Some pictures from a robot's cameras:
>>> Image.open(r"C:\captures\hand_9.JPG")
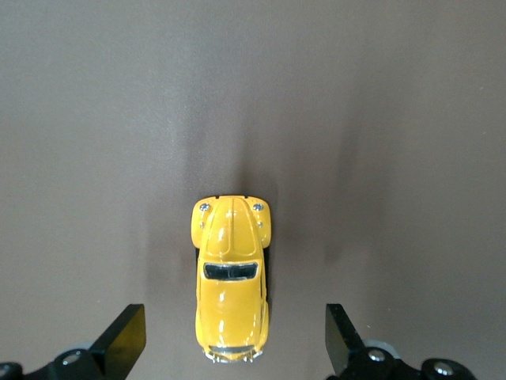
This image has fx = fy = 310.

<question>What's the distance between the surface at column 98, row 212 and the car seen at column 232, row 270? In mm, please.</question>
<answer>95mm</answer>
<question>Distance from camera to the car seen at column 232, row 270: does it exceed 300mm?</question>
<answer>no</answer>
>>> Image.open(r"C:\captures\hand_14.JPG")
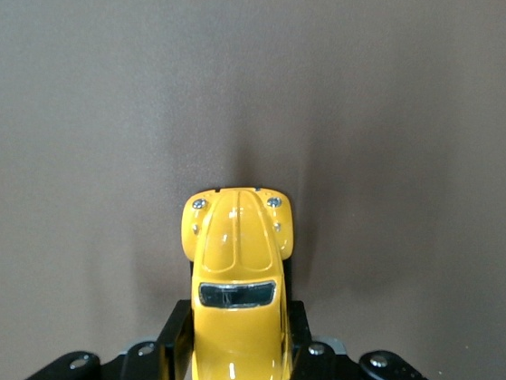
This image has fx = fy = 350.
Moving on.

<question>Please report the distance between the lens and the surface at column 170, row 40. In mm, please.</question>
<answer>155mm</answer>
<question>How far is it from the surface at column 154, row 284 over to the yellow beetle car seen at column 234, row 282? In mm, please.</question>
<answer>54mm</answer>
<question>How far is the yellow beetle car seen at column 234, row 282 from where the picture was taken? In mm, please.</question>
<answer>136mm</answer>
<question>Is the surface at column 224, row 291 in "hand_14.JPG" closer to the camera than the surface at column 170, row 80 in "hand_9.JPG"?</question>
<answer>yes</answer>
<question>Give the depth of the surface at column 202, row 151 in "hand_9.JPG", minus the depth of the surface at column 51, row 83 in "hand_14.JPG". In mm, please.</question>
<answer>32mm</answer>
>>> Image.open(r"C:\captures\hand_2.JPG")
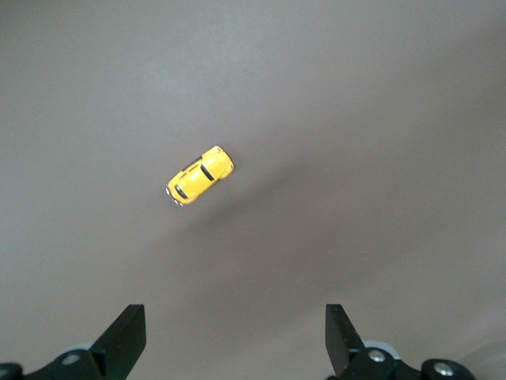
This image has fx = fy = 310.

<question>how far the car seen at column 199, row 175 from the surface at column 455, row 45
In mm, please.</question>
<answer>444mm</answer>
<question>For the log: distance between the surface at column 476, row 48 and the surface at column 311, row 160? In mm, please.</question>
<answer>310mm</answer>
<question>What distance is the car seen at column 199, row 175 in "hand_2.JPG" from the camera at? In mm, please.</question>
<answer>456mm</answer>
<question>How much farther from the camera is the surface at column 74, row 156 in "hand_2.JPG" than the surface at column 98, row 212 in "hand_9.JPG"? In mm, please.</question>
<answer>272mm</answer>
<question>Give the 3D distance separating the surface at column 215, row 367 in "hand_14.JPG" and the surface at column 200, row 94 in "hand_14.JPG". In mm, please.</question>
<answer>114mm</answer>
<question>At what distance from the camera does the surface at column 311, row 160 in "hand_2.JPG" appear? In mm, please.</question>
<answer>501mm</answer>
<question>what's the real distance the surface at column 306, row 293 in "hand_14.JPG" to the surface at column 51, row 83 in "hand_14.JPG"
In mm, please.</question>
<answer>153mm</answer>
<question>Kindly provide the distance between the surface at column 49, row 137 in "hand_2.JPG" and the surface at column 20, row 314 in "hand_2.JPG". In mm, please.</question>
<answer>314mm</answer>
